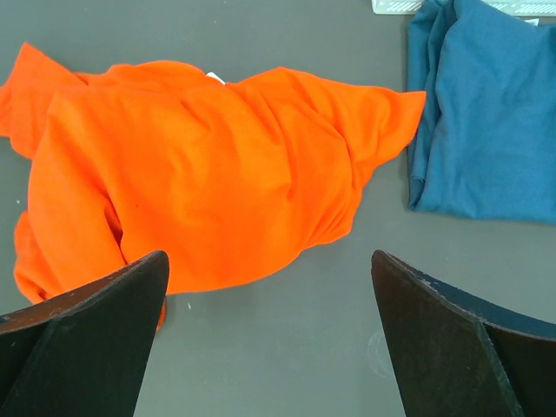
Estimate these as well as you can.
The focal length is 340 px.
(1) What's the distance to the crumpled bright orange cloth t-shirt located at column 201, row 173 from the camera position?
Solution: 11.0 inches
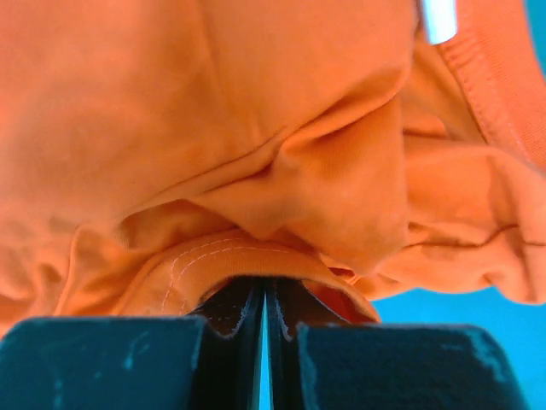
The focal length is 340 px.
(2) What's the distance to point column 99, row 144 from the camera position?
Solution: 4.5 inches
